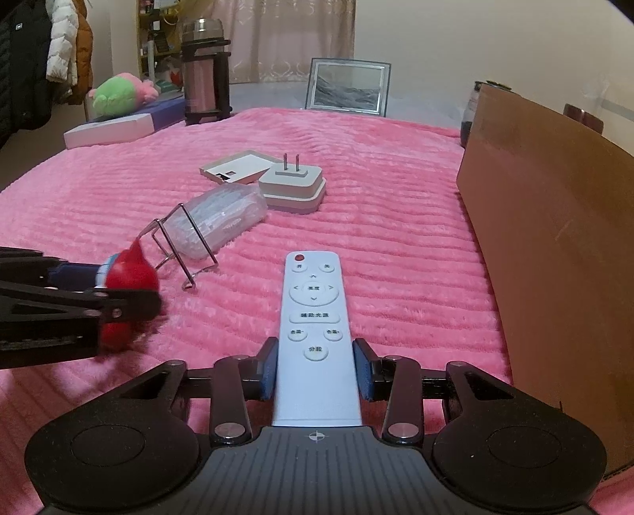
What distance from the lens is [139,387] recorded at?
7.0 cm

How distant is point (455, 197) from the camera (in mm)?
313

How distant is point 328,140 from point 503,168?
0.304 m

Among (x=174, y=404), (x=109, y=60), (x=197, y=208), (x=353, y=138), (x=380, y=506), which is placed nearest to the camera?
(x=380, y=506)

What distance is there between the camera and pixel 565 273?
0.102 meters

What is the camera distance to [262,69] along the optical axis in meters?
1.739

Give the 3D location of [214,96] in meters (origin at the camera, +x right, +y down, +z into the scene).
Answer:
(-0.245, -0.434, 0.606)

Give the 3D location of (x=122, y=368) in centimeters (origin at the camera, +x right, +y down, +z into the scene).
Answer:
(-11.4, 5.6, 14.4)

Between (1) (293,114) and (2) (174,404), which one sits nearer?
(2) (174,404)

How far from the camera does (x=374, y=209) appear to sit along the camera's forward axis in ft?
0.921

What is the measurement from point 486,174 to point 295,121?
0.408 m

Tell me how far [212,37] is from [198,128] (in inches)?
9.36

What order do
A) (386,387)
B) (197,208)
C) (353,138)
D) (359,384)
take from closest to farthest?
(386,387), (359,384), (197,208), (353,138)

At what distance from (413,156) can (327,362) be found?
0.384 meters

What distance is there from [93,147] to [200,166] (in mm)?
488

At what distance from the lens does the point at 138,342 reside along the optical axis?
0.525 ft

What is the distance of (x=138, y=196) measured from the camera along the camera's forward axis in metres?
0.323

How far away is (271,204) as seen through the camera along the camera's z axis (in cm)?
27.9

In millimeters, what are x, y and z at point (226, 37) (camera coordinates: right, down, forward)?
(-642, -1737, 1594)

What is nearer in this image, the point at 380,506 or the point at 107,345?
the point at 380,506

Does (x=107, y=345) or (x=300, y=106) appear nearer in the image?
(x=107, y=345)

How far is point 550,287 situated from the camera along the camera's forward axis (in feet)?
0.373

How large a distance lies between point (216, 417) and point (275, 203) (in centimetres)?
23.9
